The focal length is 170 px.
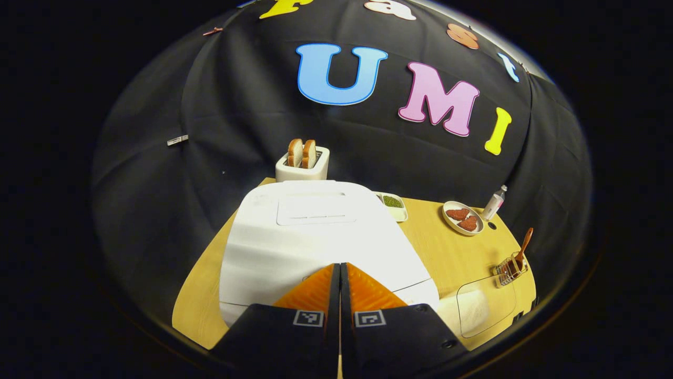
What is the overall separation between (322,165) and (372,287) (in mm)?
440

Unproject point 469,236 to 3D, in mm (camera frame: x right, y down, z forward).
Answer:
(478, 178, 453)

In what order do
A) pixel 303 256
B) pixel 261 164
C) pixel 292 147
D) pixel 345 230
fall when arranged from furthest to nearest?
1. pixel 261 164
2. pixel 292 147
3. pixel 345 230
4. pixel 303 256

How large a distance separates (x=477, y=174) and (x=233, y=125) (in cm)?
111.6

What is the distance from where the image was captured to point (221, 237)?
0.359m

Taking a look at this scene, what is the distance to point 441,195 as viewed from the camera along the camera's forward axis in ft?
2.349

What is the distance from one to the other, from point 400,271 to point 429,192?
678mm

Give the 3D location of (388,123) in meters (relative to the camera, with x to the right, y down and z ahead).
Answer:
(0.184, -0.291, 0.550)

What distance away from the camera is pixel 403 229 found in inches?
19.24

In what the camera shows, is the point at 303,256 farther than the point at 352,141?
No

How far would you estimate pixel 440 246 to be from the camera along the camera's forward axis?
42.3 centimetres

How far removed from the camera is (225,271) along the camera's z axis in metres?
0.135

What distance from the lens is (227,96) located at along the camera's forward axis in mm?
438

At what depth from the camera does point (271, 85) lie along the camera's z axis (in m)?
0.452

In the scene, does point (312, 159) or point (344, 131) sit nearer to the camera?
point (312, 159)

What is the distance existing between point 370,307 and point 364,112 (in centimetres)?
60.8

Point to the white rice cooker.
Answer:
(315, 231)

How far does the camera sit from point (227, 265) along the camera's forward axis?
143mm
